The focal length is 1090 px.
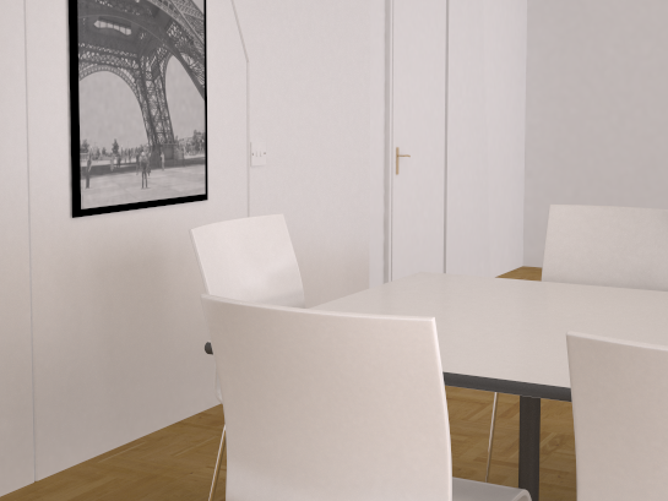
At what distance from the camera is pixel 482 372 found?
227 cm

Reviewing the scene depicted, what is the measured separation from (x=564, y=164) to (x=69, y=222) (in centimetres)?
521

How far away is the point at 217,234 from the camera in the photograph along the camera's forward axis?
3136 millimetres

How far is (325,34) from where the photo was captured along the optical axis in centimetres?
524

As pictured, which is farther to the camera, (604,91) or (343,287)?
(604,91)

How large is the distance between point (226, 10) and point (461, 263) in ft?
11.0

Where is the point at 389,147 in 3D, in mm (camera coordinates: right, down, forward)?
(319, -594, 6234)

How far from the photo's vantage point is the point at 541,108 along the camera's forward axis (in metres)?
8.27

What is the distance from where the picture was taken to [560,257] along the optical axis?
147 inches

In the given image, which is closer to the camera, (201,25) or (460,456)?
(460,456)

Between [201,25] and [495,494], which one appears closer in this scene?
[495,494]

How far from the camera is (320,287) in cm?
537

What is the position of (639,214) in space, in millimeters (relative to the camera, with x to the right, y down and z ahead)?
(1043, -121, 3669)

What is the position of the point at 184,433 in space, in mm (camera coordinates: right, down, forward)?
(-577, 705, 4283)

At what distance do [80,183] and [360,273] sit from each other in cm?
220

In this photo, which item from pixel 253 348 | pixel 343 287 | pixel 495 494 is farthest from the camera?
pixel 343 287

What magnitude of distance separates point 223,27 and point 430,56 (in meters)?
2.43

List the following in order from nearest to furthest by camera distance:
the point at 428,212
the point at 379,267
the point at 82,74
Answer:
the point at 82,74 < the point at 379,267 < the point at 428,212

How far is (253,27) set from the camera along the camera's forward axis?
4.69 metres

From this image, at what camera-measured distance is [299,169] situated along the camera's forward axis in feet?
16.8

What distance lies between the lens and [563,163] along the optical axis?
823 centimetres

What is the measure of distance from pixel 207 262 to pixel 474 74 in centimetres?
472

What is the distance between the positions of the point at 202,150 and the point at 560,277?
1559 mm
